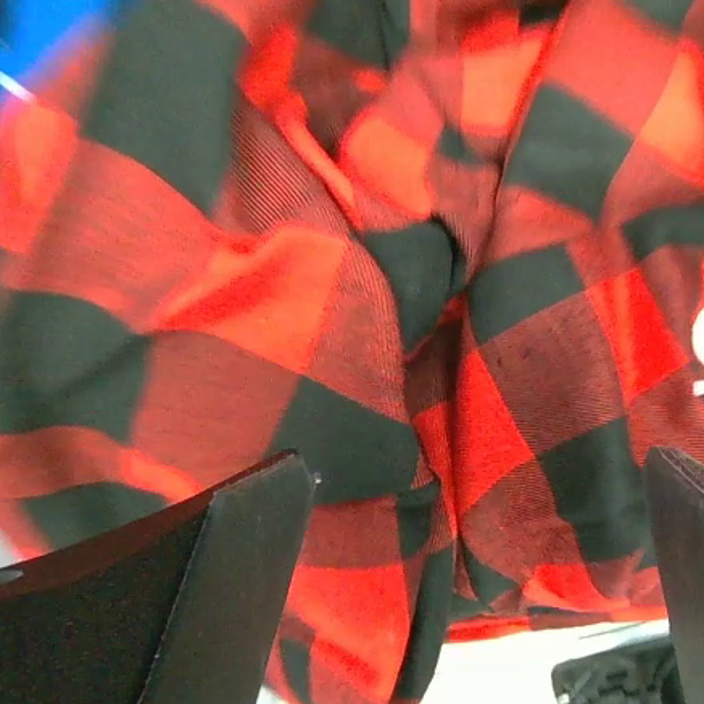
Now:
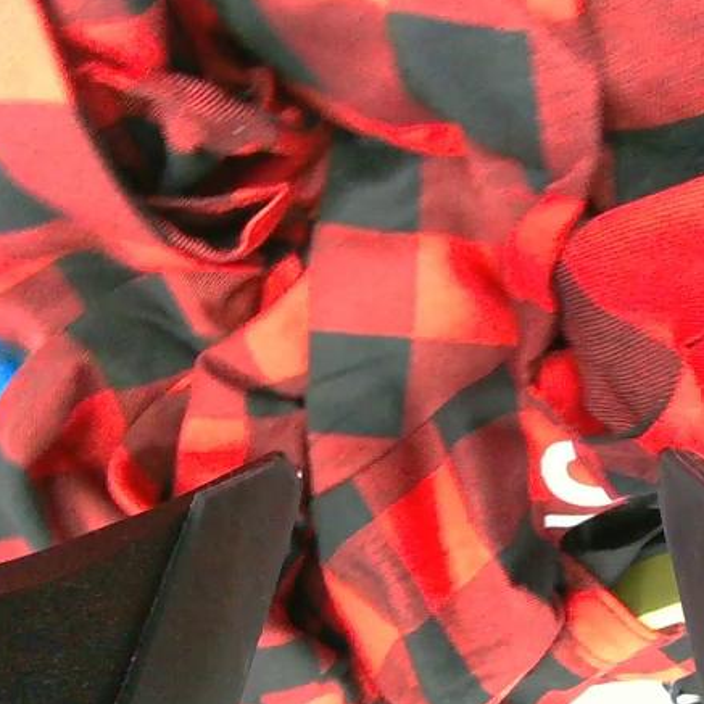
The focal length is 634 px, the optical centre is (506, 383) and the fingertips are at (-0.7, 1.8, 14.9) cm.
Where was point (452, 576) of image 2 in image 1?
[622, 386]
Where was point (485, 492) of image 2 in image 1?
[668, 312]
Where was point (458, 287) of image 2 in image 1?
[695, 105]
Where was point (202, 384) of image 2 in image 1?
[401, 86]
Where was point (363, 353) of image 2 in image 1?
[588, 129]
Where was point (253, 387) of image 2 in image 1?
[452, 120]
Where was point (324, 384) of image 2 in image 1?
[540, 144]
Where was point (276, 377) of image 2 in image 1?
[479, 122]
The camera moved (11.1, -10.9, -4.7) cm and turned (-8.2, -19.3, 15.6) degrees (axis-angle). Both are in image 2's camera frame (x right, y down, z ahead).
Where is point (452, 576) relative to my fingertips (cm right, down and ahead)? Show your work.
In image 1: (622, 386)
Lens distortion: small
Corrected for the turn = (622, 386) rotated by (8.2, 19.3, -15.6) degrees = (850, 221)
Disparity in x = 850 - 452 = 398 px
Pixels from centre = 850 - 506 = 344 px
Depth = (focal length * move right - pixels from centre * move ahead) / disparity = (634 * 11.1 - 344 * (-4.7)) / 398 = (7037.4 - (-1616.8)) / 398 = 8654.2 / 398 = 21.7 cm
Right of the camera = (x - centre x) * depth / focal length = (452 - 506) * 21.7 / 634 = -1.8 cm
Down from the camera = (y - centre y) * depth / focal length = (576 - 383) * 21.7 / 634 = 6.6 cm
Offset = (right, down, depth) - fingertips = (-1.8, 6.6, 21.7) - (-0.7, 1.8, 14.9) = (-1.1, 4.8, 6.8) cm
Would the fingertips close on that exact spot? no
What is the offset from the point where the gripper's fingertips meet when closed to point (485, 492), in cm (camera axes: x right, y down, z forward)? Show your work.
In image 1: (668, 312)
Lens distortion: small
Corrected for the turn = (668, 312) rotated by (8.2, 19.3, -15.6) degrees = (890, 117)
Disparity in x = 890 - 485 = 405 px
Pixels from centre = 890 - 506 = 384 px
Depth = (focal length * move right - pixels from centre * move ahead) / disparity = (634 * 11.1 - 384 * (-4.7)) / 405 = (7037.4 - (-1804.8)) / 405 = 8842.2 / 405 = 21.8 cm
Right of the camera = (x - centre x) * depth / focal length = (485 - 506) * 21.8 / 634 = -0.7 cm
Down from the camera = (y - centre y) * depth / focal length = (492 - 383) * 21.8 / 634 = 3.7 cm
Offset = (right, down, depth) - fingertips = (-0.7, 3.7, 21.8) - (-0.7, 1.8, 14.9) = (0.0, 1.9, 6.9) cm
Would the fingertips close on that exact spot? no
